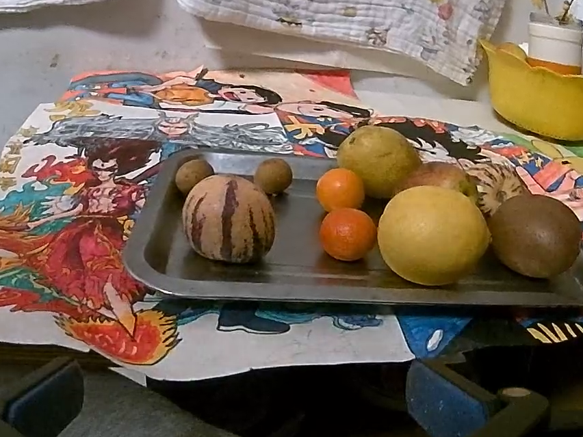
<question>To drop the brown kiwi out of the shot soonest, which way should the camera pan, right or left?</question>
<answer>left</answer>
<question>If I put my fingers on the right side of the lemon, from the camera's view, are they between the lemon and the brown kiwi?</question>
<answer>yes</answer>
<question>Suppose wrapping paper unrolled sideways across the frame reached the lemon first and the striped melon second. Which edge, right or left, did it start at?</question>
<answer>right</answer>
